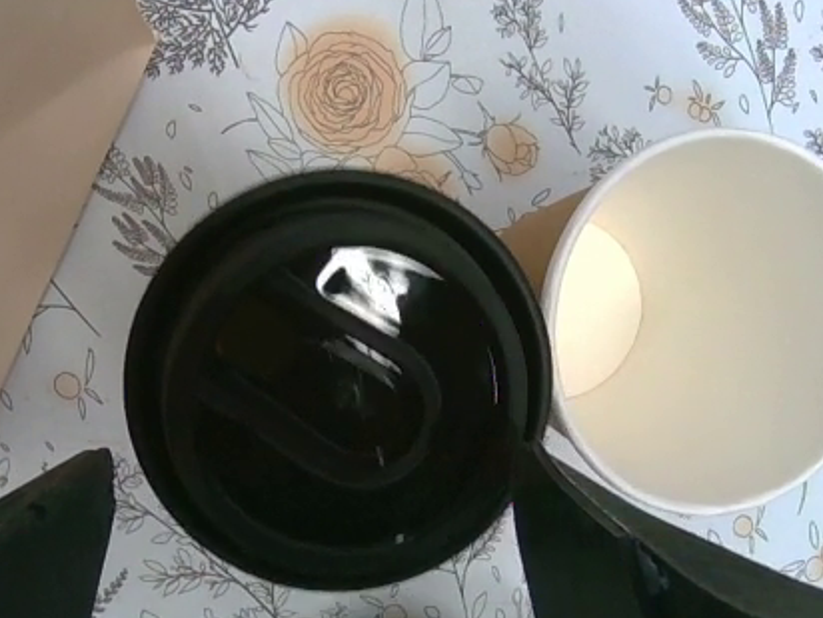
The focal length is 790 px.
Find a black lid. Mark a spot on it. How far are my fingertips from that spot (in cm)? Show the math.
Where the fingertips would meet: at (313, 468), depth ~ 14.9 cm
Black lid: at (340, 359), depth ~ 15.1 cm
Forward = object depth - fingertip depth = 15.1 - 14.9 = 0.2 cm
Right of the fingertips ~ 0.5 cm
Down from the fingertips ~ -2.1 cm
Total distance = sqrt(forward**2 + right**2 + down**2) = sqrt(0.2**2 + 0.5**2 + (-2.1)**2) = 2.2 cm
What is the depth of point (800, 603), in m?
0.078
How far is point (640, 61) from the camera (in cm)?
26.2
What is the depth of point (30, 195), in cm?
22.9
